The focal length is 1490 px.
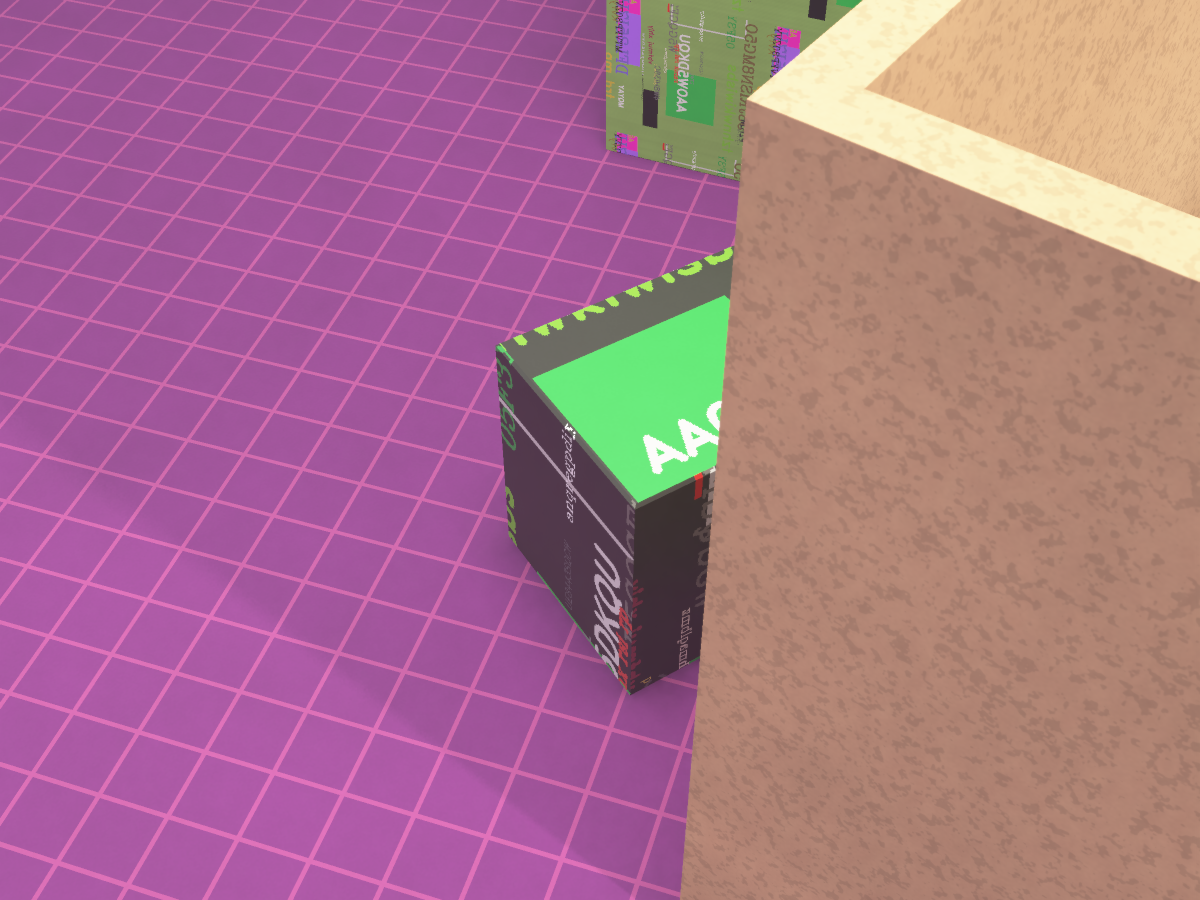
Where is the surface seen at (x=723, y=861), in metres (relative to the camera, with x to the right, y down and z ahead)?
(0.025, 0.083, 0.301)

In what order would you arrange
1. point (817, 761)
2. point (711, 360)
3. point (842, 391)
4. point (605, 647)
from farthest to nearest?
point (605, 647) > point (711, 360) > point (817, 761) > point (842, 391)

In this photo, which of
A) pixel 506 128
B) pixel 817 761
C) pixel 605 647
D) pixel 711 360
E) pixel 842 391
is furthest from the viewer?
pixel 506 128

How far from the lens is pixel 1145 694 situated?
196 mm

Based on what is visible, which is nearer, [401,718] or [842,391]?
[842,391]

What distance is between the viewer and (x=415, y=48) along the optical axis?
1.915 feet

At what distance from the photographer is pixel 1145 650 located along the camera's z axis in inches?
7.51

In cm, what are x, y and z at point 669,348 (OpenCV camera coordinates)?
(1.7, -2.4, 35.9)

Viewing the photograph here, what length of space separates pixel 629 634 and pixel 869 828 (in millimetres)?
112

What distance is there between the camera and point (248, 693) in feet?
1.247

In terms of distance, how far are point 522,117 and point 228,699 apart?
0.862 feet

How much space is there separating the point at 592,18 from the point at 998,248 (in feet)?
1.509

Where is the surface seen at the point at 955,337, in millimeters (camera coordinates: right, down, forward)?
(42, -13, 178)

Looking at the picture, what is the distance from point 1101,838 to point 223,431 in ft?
0.974

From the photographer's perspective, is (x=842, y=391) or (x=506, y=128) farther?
(x=506, y=128)

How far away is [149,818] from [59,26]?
0.367 m

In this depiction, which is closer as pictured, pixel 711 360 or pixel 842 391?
pixel 842 391

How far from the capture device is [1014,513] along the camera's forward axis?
0.624ft

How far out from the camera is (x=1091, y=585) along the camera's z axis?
0.622ft

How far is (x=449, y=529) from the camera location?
41.7 centimetres

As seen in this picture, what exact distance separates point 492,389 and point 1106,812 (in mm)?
271

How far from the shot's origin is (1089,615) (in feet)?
0.633

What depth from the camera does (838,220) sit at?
17.8 cm
